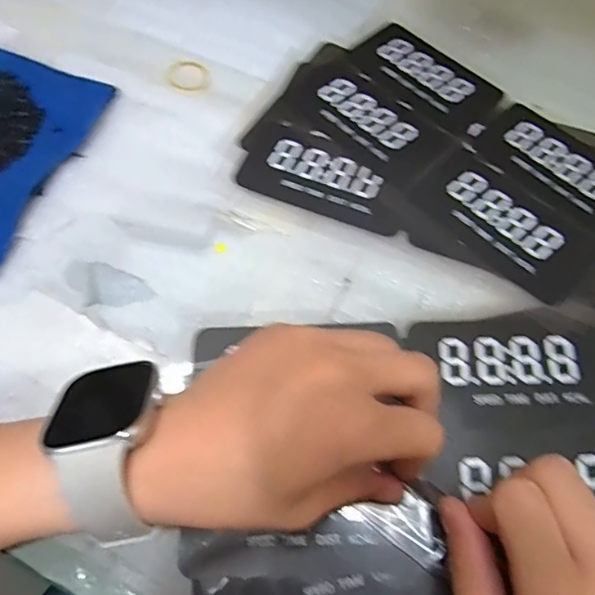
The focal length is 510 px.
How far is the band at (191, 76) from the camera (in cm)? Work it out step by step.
Edges: (166, 76), (210, 76)
Real size ≈ 3.1 cm
Size in pixels = 210 - 166 = 44 px
Distance = focal length * real size / size in pixels = 510 * 3.1 / 44 = 35.9 cm
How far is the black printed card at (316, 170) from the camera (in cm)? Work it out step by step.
Edges: (237, 171), (398, 225)
Real size ≈ 11.0 cm
Size in pixels = sqrt((398 - 237)^2 + (225 - 171)^2) = 170 px
Distance = focal length * real size / size in pixels = 510 * 11.0 / 170 = 33.0 cm
